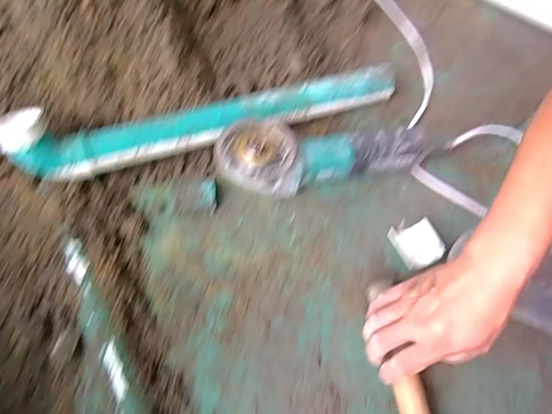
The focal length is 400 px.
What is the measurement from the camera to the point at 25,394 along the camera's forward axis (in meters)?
0.424

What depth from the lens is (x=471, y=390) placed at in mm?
478

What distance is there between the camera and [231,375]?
1.518 feet

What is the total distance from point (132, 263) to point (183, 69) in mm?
281

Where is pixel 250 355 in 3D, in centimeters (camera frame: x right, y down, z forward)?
(-3.1, 17.7, 47.4)

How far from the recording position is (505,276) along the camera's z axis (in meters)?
0.374

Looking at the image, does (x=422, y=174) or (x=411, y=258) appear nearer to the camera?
(x=411, y=258)

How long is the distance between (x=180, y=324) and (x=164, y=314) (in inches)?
0.94

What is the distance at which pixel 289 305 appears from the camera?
19.87 inches

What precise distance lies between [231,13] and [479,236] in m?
0.473

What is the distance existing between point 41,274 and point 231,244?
0.782 ft

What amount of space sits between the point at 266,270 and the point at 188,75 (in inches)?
11.71

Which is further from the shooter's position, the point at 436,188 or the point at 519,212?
the point at 436,188

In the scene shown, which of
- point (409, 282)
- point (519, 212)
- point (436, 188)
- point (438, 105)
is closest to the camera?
point (519, 212)

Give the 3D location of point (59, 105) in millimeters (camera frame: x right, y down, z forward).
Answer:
(-305, -143, 538)

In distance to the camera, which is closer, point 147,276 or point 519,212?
point 519,212

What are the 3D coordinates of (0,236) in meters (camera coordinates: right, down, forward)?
(-0.356, 0.038, 0.488)

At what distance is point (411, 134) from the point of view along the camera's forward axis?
55.2 centimetres

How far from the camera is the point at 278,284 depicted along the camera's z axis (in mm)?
515

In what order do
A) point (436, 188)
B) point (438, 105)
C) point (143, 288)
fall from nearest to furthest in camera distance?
point (143, 288), point (436, 188), point (438, 105)

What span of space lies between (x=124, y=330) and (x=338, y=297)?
0.868 ft

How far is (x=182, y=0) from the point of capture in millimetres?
566

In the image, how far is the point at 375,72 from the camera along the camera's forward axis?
2.050 ft
